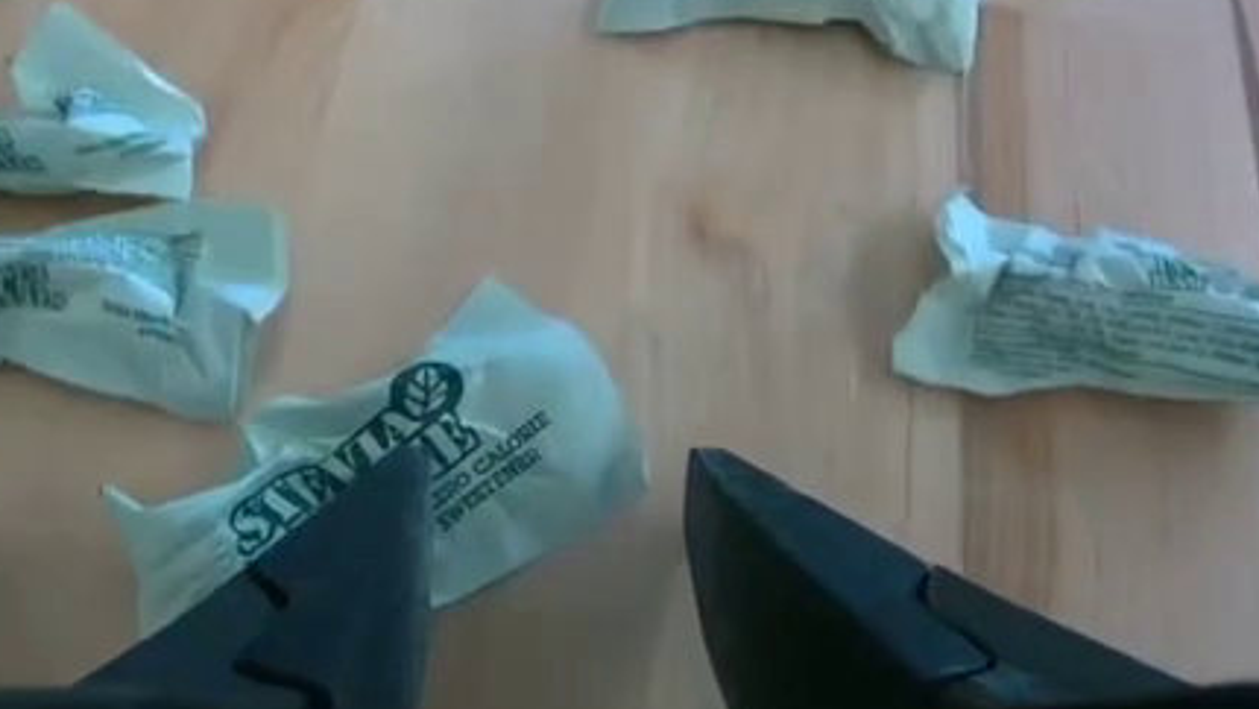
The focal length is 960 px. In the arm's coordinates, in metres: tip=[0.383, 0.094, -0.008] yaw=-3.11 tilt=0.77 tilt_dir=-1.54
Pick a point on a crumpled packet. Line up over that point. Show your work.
Crumpled packet: pixel (493, 414)
Spot straight below the gripper: (580, 500)
Error right in the picture ≈ -0.010 m
Error up in the picture ≈ 0.009 m
Picture right, in the arm's axes = (cos(yaw), sin(yaw)) = (cos(-3.11), sin(-3.11)) = (-1.000, -0.032)
Picture up, in the arm's axes = (-sin(yaw), cos(yaw)) = (0.032, -1.000)
Move = error right * picture right + error up * picture up = -0.010 * (-1.000, -0.032) + 0.009 * (0.032, -1.000) = (0.010, -0.009) m
Target = tip + move = (0.383, 0.094) + (0.010, -0.009) = (0.393, 0.085) m
Length of the move = sqrt(0.010^2 + (-0.009)^2) = 0.013 m
Already lined up (within 0.02 m)? 0.013 < 0.02, so yes
